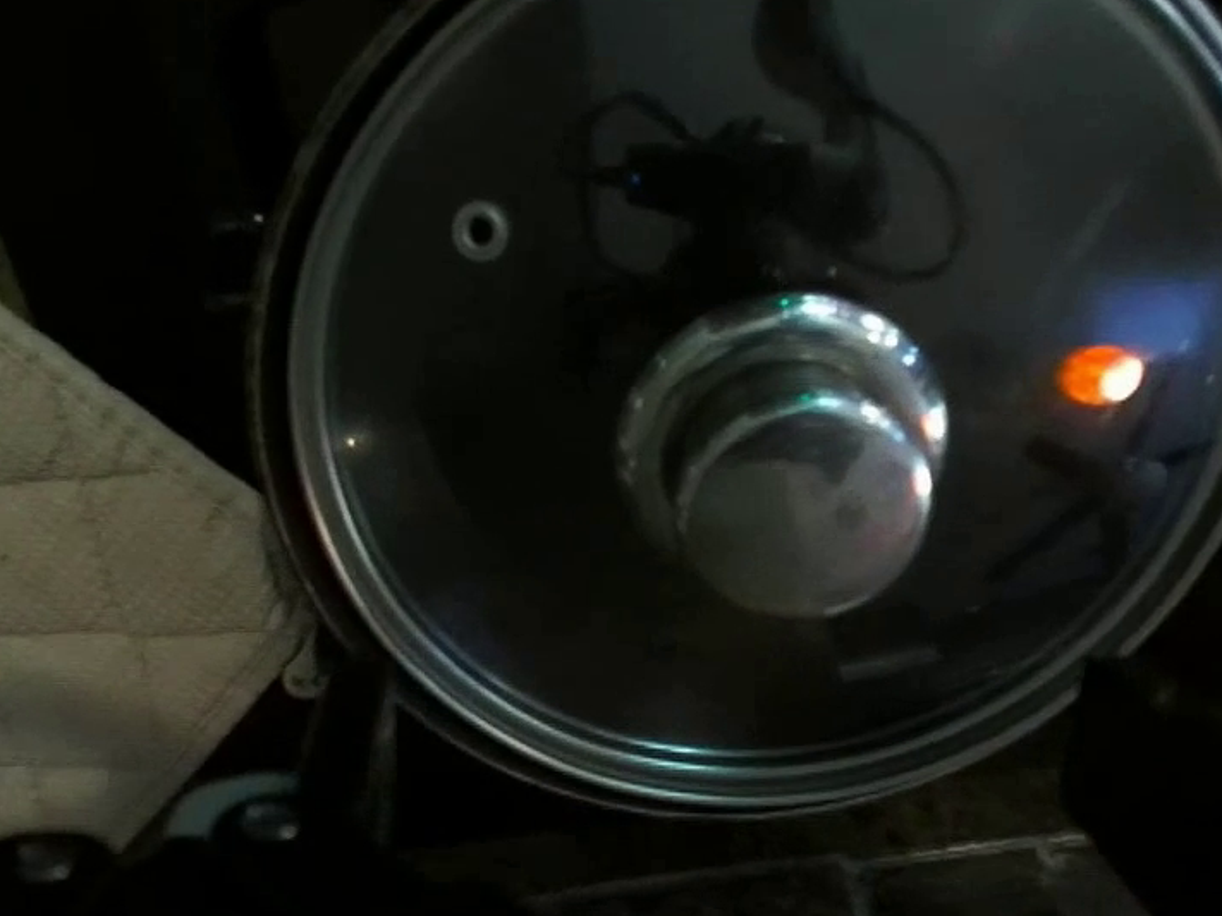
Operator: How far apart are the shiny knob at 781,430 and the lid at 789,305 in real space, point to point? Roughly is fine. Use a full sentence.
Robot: The estimated distance from the lid at 789,305 to the shiny knob at 781,430 is 33 mm.
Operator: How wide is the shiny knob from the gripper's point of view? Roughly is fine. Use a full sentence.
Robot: In reality, the shiny knob is 55 mm wide.
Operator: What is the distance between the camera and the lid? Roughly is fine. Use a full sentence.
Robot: The lid lies at roughly 220 mm from the camera.
